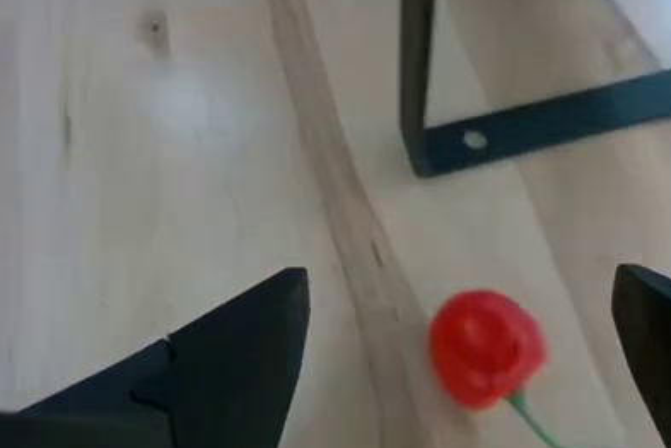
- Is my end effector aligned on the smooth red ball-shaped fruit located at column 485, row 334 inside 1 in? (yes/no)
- yes
